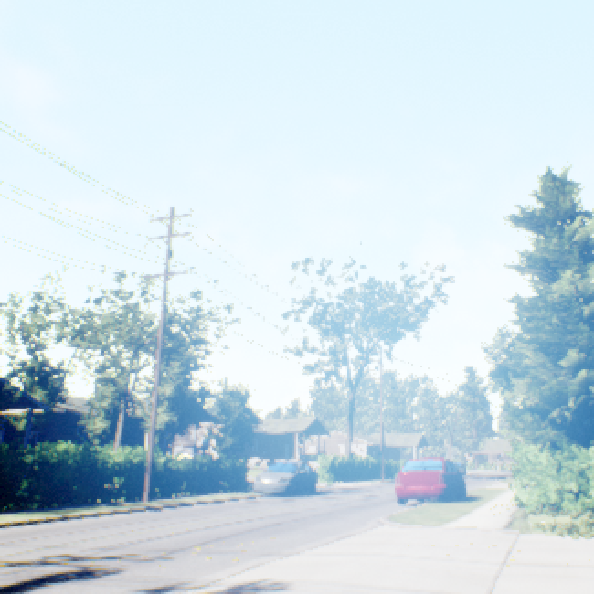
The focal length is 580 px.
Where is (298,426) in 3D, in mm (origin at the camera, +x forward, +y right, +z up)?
(79321, 753, -17604)

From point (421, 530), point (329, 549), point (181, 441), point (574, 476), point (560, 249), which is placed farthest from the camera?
point (181, 441)

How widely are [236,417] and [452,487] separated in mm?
19340

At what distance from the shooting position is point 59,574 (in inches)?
324

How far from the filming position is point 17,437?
42.9 meters

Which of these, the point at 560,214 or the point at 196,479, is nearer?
the point at 560,214

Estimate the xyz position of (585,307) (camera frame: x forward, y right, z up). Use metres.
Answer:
(18.87, 9.90, -0.40)

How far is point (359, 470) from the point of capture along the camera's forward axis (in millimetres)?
51336

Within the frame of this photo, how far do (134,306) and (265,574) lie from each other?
2345 centimetres

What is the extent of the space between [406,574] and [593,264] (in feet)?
51.0

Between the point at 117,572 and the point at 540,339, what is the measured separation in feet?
54.1

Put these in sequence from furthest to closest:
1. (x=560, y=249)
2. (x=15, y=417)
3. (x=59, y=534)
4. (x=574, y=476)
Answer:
(x=15, y=417) → (x=560, y=249) → (x=574, y=476) → (x=59, y=534)

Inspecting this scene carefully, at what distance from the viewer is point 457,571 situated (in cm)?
753

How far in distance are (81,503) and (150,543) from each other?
41.1 feet

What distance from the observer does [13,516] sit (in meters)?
17.5

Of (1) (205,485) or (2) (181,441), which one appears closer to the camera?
(1) (205,485)

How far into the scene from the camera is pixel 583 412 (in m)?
19.2

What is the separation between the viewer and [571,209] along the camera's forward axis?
827 inches

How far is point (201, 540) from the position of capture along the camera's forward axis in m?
11.6

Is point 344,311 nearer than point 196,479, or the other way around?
point 196,479

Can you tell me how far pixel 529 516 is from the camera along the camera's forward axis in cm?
1526

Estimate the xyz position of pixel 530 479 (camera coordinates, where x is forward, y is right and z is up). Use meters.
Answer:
(16.84, 7.09, -5.52)

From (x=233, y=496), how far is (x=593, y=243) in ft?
60.9
